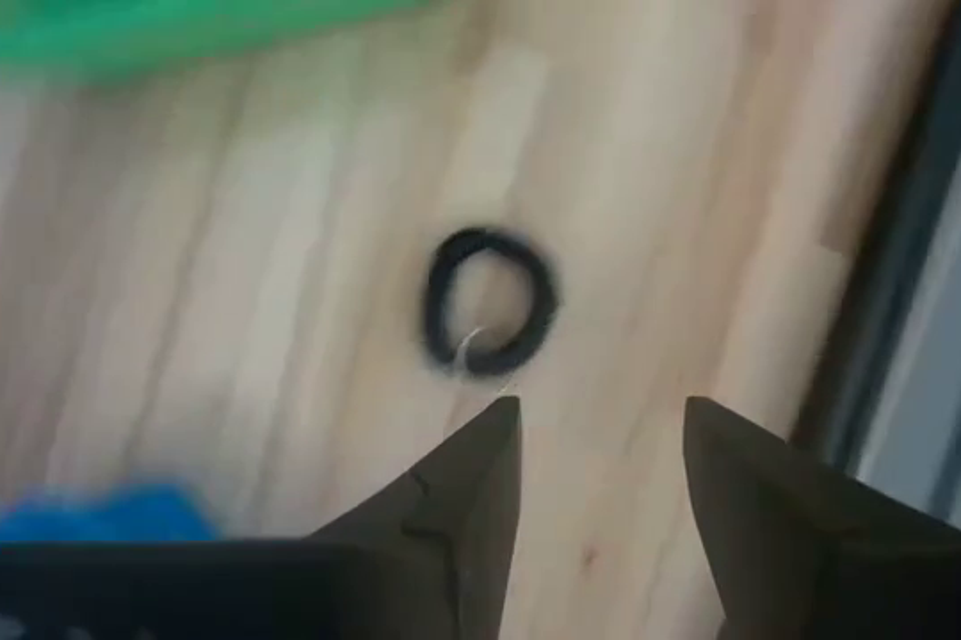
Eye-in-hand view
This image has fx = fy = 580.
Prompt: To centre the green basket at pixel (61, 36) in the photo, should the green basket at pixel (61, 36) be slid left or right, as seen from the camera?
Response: right

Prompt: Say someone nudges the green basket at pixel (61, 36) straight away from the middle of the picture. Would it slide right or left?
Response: left

